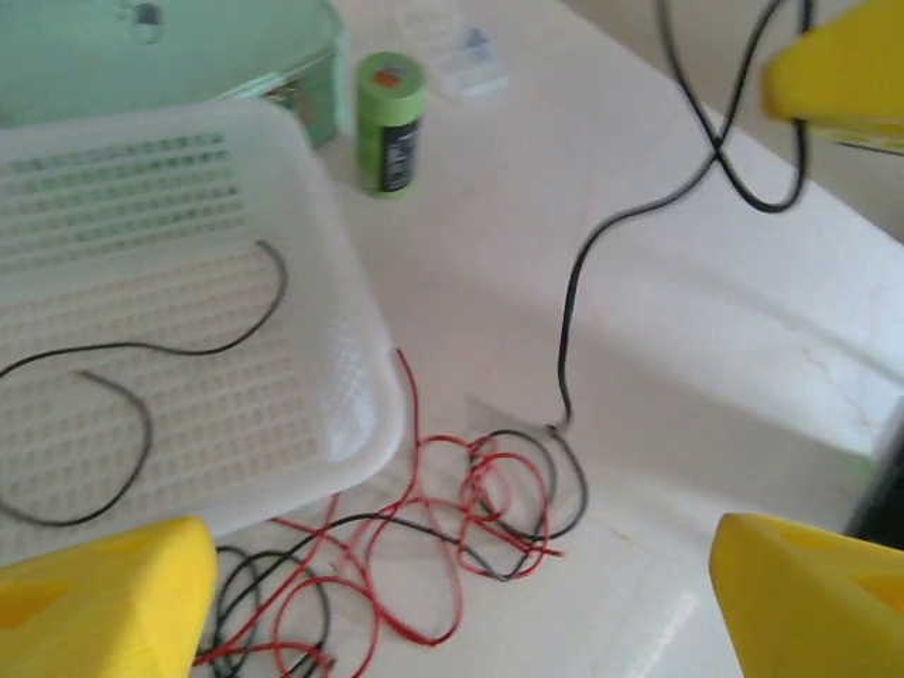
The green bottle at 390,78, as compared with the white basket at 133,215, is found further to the right in the image.
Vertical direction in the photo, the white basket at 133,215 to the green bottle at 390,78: up.
